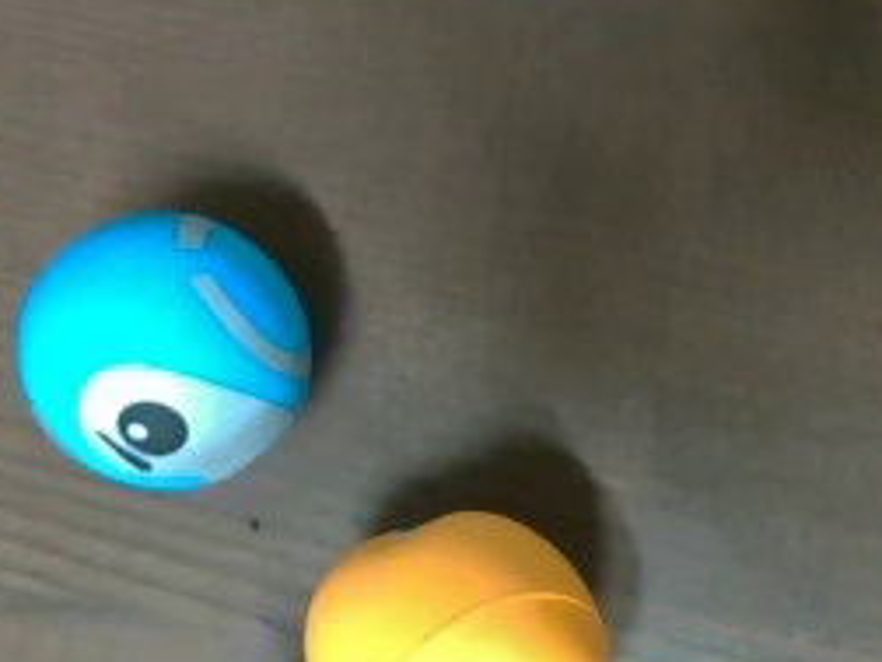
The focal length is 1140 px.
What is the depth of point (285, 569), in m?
0.276
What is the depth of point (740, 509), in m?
0.274
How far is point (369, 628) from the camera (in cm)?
21.9
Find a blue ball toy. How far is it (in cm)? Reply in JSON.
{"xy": [159, 331], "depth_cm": 21.9}
